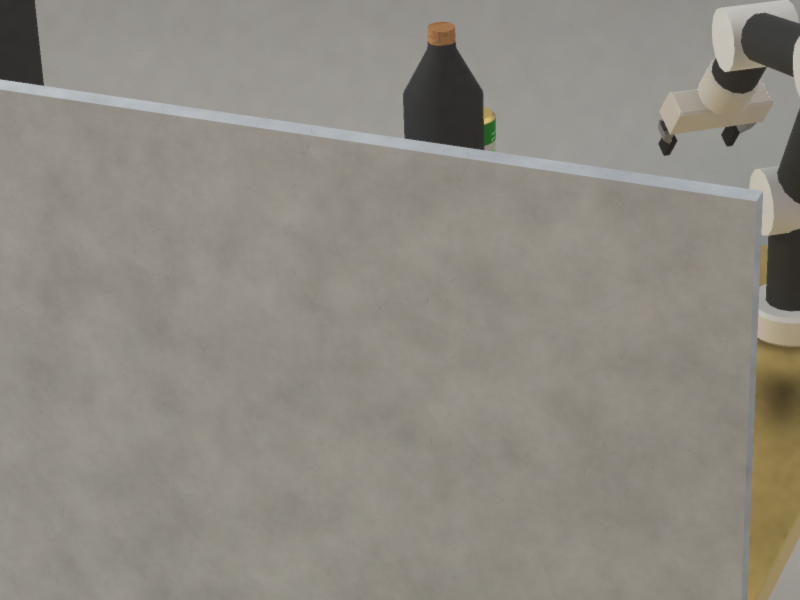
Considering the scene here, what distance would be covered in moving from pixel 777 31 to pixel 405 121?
41.5 cm

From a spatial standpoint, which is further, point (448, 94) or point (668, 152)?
point (668, 152)

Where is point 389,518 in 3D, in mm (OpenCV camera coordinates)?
(-10, 200, 2282)

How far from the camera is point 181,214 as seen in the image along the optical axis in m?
2.220

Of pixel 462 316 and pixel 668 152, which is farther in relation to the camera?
pixel 668 152

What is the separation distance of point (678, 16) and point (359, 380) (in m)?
3.494

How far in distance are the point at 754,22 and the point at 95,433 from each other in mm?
868

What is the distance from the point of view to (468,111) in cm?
270.3

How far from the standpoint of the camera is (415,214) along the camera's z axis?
6.959ft

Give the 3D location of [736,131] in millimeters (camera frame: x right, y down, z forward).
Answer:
(396, -198, 2935)

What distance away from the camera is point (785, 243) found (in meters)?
2.644

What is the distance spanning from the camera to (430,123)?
270.2cm

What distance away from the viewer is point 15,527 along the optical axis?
2.478 meters

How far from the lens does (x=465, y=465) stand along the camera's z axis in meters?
2.220

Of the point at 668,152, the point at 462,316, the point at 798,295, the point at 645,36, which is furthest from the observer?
the point at 645,36

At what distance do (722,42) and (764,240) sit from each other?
6.081ft

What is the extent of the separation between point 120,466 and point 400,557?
0.292 meters

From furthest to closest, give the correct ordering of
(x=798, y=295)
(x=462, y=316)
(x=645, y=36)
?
(x=645, y=36) > (x=798, y=295) > (x=462, y=316)

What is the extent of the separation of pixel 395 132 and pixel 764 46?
2461 mm

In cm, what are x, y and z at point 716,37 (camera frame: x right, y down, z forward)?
(35.4, -29.4, 279.2)

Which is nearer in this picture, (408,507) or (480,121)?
(408,507)

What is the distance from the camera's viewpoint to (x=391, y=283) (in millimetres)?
2163

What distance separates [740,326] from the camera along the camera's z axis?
204.4cm
